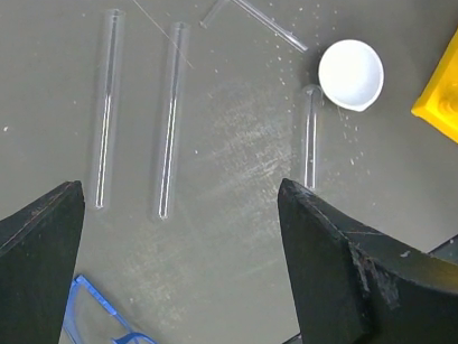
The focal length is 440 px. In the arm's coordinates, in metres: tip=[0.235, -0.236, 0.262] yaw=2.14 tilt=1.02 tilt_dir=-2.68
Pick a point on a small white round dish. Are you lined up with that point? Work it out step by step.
Small white round dish: at (351, 67)
Where the gripper would land if lowered vertically: (138, 196)
Error right in the picture ≈ 0.198 m
Error up in the picture ≈ 0.119 m
Picture right, in the arm's axes = (cos(yaw), sin(yaw)) = (cos(2.14), sin(2.14)) = (-0.539, 0.842)
Picture up, in the arm's axes = (-sin(yaw), cos(yaw)) = (-0.842, -0.539)
Move = error right · picture right + error up · picture up = 0.198 · (-0.539, 0.842) + 0.119 · (-0.842, -0.539) = (-0.207, 0.103) m
Target = tip + move = (0.235, -0.236) + (-0.207, 0.103) = (0.028, -0.133) m
Length of the move = √((-0.207)² + 0.103²) = 0.231 m
Lined up (within 0.02 m)? 0.231 ≥ 0.02, so no
